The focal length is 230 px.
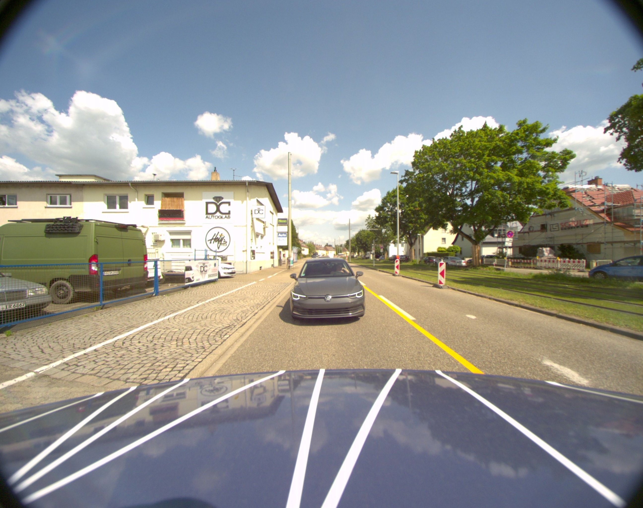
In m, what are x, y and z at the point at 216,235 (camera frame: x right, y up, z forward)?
(-8.40, 1.65, 17.85)

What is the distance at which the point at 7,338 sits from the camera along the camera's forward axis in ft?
14.6

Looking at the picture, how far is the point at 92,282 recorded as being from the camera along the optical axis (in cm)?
661

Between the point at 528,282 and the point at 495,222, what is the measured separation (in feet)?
39.4

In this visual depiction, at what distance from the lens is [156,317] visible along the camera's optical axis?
19.3 feet

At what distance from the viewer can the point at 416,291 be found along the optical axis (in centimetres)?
1004

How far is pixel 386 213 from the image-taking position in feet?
128

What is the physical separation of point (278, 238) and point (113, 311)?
2222cm

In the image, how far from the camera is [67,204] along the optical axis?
67.3ft

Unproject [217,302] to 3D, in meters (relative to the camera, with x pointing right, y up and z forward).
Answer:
(-3.55, -1.57, 7.65)

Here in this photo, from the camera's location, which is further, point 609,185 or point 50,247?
point 609,185

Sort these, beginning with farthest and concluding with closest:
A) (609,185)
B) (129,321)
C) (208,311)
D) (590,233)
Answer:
(609,185) → (590,233) → (208,311) → (129,321)

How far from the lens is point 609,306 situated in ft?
23.9

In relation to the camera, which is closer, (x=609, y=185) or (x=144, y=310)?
(x=144, y=310)

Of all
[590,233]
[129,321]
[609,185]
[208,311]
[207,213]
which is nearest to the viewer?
[129,321]

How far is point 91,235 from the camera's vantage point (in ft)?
22.1

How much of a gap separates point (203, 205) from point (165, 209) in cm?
293

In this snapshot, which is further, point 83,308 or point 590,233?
point 590,233

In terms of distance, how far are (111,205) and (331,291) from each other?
2247 cm

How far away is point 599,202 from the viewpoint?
25.7 metres

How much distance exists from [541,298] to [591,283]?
6.21m

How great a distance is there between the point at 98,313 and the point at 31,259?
2.86m

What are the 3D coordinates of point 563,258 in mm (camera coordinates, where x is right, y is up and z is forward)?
(24734, -222, 23221)
